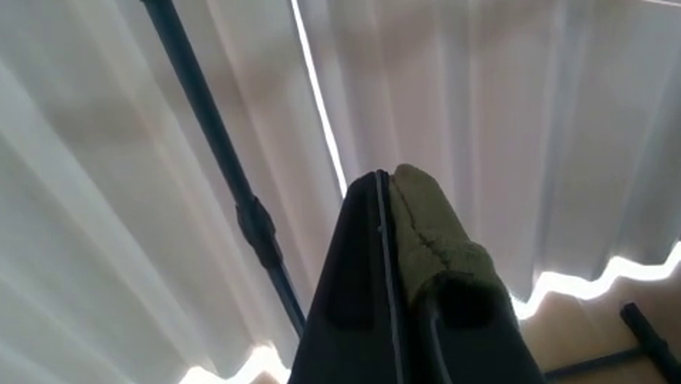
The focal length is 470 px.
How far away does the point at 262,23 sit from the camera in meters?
0.62

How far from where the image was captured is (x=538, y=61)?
739 millimetres

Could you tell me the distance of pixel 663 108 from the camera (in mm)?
847

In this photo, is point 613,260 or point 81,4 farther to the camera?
point 613,260

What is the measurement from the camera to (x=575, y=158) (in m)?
0.90

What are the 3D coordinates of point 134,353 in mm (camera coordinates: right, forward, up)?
(-488, 1089, -383)

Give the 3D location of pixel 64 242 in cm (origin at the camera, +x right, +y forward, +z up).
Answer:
(-50.3, 84.8, -9.3)

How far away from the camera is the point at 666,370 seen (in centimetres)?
99.3

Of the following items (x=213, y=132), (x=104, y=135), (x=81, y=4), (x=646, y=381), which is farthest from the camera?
(x=646, y=381)

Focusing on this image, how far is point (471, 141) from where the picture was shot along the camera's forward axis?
2.714 ft

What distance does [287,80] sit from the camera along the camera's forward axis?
0.68m

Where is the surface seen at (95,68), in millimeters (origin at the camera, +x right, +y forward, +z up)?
(-332, 639, 167)

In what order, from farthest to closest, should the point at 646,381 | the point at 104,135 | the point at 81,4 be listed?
the point at 646,381 → the point at 104,135 → the point at 81,4

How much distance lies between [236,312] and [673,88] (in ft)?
3.27

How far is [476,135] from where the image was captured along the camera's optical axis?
82.3 centimetres

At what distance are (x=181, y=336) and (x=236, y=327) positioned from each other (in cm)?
12.9

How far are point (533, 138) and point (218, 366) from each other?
3.001 ft

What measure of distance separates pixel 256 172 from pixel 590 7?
1.949 ft

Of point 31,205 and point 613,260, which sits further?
point 613,260

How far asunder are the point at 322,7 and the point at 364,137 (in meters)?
0.23

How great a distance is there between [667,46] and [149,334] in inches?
47.01

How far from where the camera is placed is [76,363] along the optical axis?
1.08 meters

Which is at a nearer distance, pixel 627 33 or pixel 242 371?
pixel 627 33
